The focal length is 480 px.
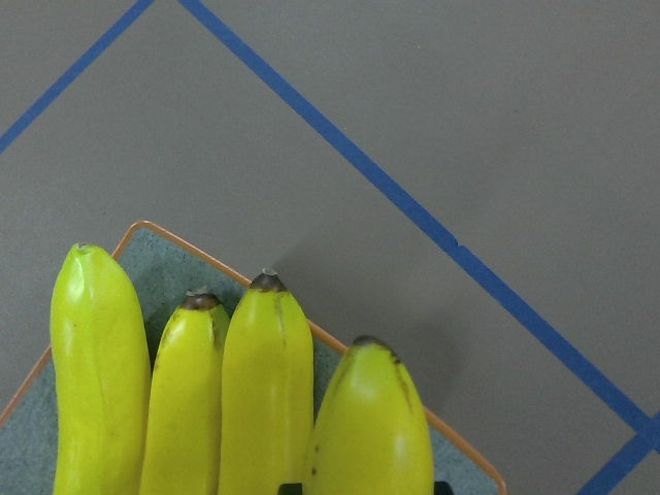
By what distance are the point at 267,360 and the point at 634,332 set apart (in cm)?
19.2

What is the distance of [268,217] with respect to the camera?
29.4cm

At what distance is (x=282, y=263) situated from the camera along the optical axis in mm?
288

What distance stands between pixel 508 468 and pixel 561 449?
29mm

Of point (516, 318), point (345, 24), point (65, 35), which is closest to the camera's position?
point (516, 318)

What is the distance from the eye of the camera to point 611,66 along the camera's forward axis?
273 millimetres

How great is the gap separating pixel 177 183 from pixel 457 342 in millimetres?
198

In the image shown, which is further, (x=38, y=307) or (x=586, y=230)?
(x=38, y=307)

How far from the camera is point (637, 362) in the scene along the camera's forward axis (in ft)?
0.808

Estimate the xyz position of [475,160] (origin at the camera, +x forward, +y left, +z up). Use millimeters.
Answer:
(278, -85, 52)

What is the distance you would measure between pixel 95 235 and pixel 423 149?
0.712 ft

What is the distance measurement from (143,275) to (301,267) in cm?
8.9

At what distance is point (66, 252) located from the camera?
0.315 meters

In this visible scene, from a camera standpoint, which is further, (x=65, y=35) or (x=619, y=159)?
(x=65, y=35)

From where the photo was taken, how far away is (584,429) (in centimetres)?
24.6

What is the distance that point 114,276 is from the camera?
215 millimetres

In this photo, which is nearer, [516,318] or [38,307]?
[516,318]

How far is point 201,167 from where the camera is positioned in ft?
1.010

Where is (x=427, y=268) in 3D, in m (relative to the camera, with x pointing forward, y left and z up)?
(0.273, -0.056, -0.011)

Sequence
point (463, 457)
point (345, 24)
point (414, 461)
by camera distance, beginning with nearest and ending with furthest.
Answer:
point (414, 461) → point (463, 457) → point (345, 24)

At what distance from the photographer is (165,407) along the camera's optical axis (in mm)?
206

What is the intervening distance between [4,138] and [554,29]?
372mm

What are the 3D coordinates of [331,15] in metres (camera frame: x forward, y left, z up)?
(0.309, -0.001, 0.151)
